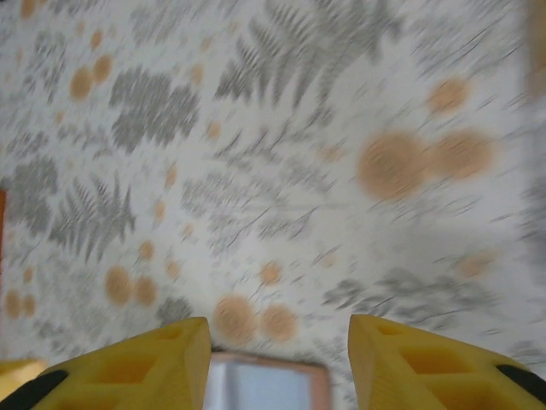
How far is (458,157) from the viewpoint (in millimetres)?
204

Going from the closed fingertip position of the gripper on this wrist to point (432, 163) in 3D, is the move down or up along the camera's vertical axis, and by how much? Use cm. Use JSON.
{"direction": "up", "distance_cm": 6.2}

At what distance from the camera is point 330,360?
0.777 feet

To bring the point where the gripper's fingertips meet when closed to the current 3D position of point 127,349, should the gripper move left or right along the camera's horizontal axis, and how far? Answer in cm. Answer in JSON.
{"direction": "left", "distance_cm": 3.4}

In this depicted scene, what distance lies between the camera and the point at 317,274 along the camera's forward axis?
24.4 cm

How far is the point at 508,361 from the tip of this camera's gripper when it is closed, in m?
0.053

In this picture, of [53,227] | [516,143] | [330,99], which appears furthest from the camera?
[53,227]

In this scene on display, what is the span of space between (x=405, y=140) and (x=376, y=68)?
5.5 cm

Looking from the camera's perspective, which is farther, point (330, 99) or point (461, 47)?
point (330, 99)

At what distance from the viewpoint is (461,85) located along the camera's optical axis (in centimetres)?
20.4

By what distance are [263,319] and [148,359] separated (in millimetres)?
202

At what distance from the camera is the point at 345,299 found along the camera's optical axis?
233 mm

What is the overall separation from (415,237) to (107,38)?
1.241ft

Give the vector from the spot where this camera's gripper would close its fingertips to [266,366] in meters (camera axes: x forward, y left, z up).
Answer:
(0.167, 0.008, -0.091)

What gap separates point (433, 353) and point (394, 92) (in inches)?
7.52

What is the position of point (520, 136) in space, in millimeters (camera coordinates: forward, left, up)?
(189, -141, 39)

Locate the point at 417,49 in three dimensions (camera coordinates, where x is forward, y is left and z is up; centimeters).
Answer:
(21.7, -9.3, 10.1)

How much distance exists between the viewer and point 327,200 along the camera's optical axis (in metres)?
0.242

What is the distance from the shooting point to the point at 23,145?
0.443 m

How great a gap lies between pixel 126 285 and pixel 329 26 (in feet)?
0.995

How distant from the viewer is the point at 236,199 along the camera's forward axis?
0.914 feet

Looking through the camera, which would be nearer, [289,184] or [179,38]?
[289,184]

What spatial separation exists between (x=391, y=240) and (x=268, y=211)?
95mm

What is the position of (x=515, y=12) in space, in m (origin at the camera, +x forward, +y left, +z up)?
(0.192, -0.140, 0.112)

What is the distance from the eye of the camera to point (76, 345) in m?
0.375

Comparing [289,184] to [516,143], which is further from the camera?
[289,184]

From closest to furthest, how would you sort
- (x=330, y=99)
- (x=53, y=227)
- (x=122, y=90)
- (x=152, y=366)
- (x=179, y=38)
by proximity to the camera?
1. (x=152, y=366)
2. (x=330, y=99)
3. (x=179, y=38)
4. (x=122, y=90)
5. (x=53, y=227)
